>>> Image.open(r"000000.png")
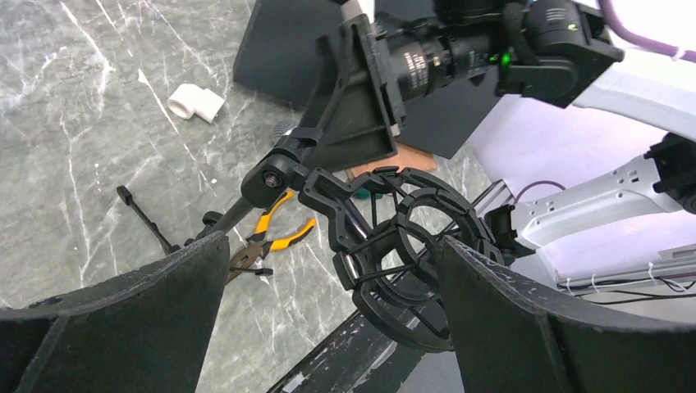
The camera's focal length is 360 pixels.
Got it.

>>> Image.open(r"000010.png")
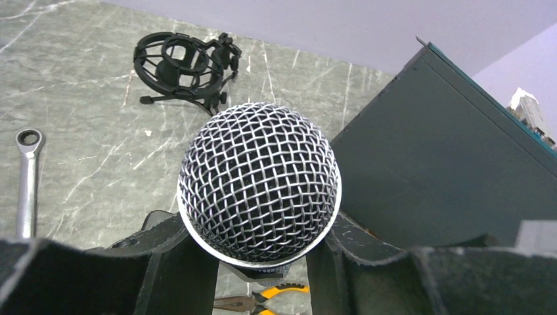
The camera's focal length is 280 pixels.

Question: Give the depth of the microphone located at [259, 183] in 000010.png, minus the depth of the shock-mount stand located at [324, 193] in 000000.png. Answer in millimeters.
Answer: -93mm

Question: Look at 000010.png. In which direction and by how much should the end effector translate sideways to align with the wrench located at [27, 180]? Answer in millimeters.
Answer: left 350mm

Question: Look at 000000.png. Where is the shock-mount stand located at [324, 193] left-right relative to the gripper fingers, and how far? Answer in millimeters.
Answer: left 6mm

